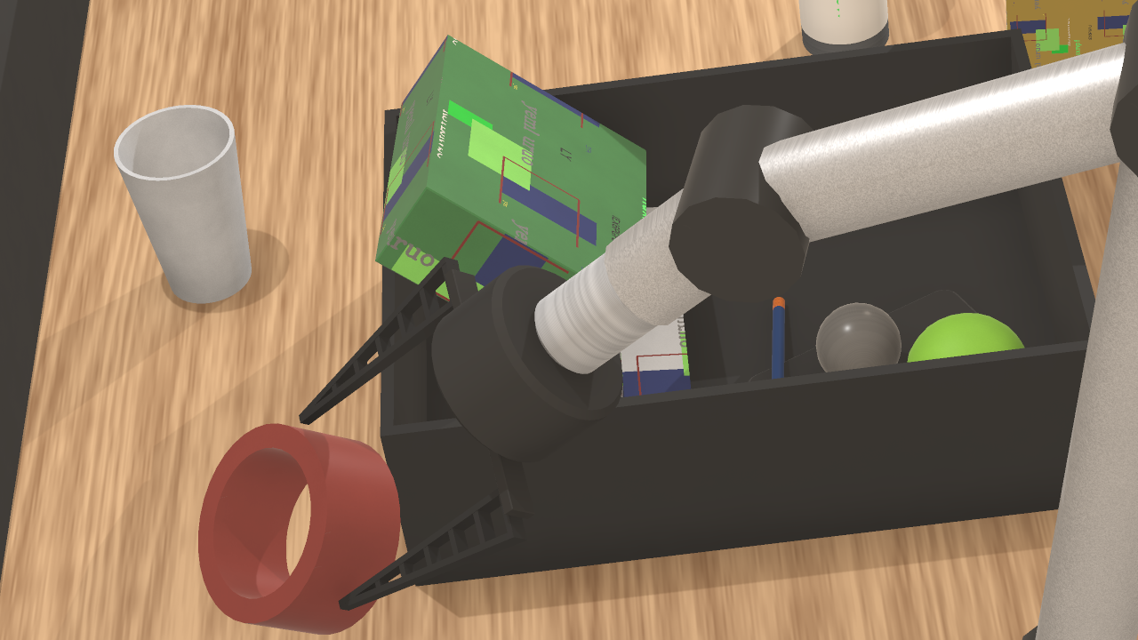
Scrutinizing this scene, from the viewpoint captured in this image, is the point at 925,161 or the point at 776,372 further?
the point at 776,372

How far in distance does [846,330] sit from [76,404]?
49.4 centimetres

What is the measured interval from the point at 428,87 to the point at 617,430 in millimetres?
275

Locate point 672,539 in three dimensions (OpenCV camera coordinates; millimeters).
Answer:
(59, 125, 1651)

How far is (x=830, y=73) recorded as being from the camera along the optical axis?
1803 millimetres

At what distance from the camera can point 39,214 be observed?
2276 mm

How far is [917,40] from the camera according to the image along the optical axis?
6.566ft

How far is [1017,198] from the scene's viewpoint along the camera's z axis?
6.085ft

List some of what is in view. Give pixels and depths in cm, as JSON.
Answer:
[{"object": "ball", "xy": [857, 339], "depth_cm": 169.5}]

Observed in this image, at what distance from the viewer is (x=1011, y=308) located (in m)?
1.78

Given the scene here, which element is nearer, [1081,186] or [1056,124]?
[1056,124]

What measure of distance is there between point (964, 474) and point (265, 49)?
2.309 feet

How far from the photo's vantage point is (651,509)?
1.64 metres

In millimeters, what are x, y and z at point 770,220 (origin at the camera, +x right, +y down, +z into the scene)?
(86, -43, 1241)

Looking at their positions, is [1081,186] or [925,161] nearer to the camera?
[925,161]

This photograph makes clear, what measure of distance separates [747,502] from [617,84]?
1.020ft

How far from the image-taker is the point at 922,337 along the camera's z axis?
167.7cm

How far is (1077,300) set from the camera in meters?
1.62
